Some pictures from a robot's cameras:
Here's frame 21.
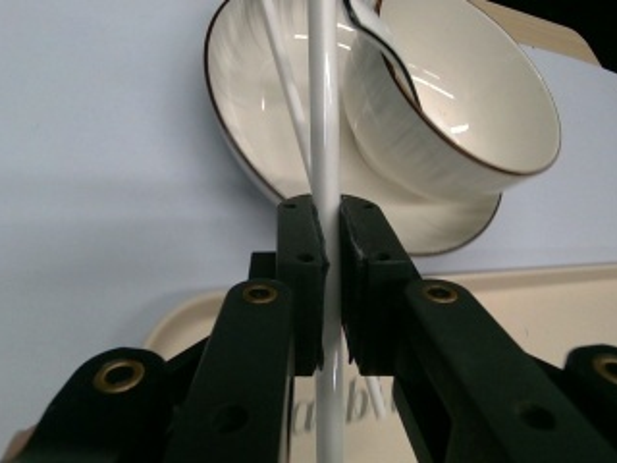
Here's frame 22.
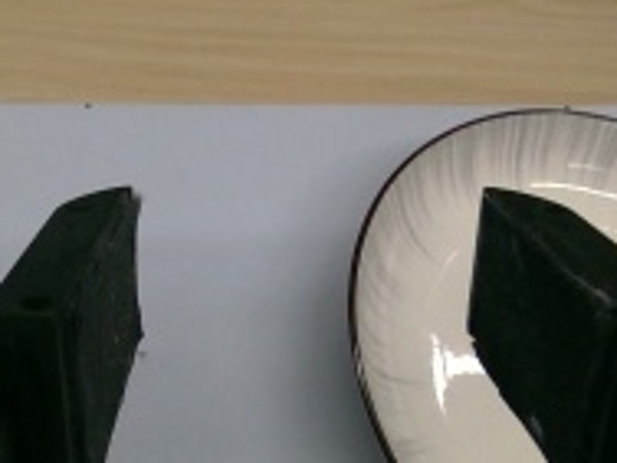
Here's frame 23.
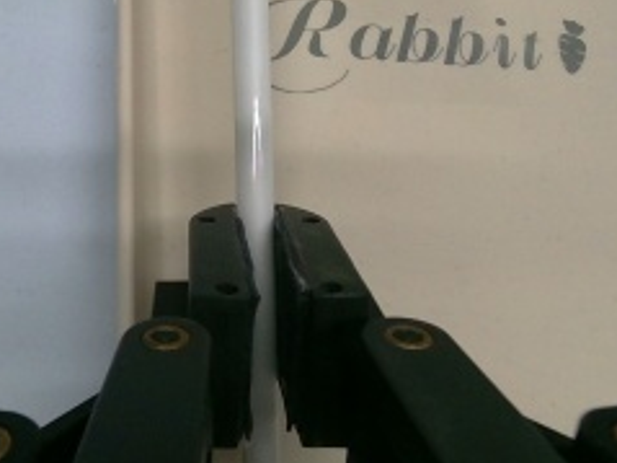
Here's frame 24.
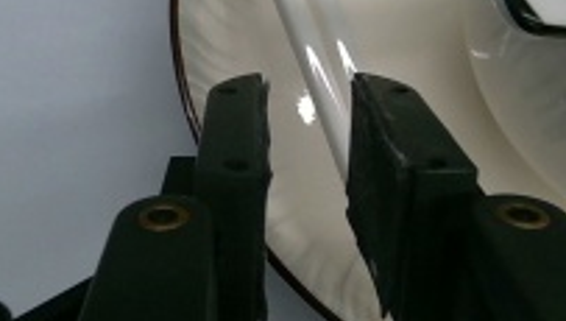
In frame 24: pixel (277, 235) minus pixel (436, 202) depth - 56 millimetres
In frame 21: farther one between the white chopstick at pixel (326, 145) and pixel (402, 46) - pixel (402, 46)
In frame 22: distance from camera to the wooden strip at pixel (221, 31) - 324 millimetres
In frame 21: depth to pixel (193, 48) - 231 millimetres
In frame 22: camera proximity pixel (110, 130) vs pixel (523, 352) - pixel (523, 352)
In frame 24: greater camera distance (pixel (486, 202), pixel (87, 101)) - pixel (87, 101)
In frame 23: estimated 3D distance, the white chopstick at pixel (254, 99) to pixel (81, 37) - 53 millimetres
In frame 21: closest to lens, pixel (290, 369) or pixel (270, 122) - pixel (290, 369)
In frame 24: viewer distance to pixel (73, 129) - 153 millimetres
